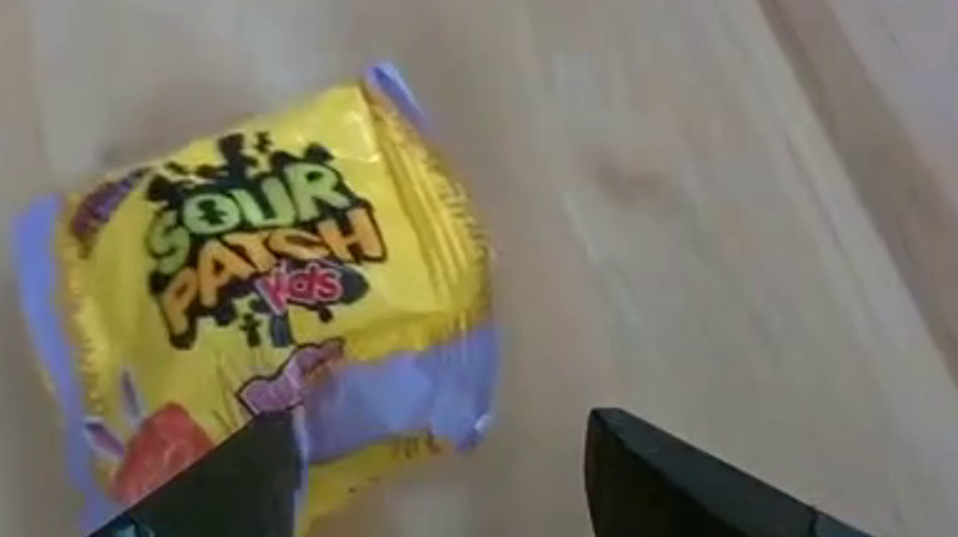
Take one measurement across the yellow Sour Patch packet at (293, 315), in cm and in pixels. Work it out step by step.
Physical span ≈ 7.1 cm
Endpoints: (62, 406), (483, 241)
Span in the image = √((483 - 62)² + (406 - 241)²) = 452 px
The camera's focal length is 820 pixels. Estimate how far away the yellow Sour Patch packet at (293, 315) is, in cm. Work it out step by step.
Distance from the camera = focal length × physical span / span in the image = 820 × 7.1 / 452 = 12.9 cm
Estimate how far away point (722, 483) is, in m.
0.09
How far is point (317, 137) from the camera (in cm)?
13.4
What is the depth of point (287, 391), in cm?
11.3
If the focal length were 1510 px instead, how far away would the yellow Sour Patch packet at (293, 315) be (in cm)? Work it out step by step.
Distance from the camera = focal length × physical span / span in the image = 1510 × 7.1 / 452 = 23.7 cm
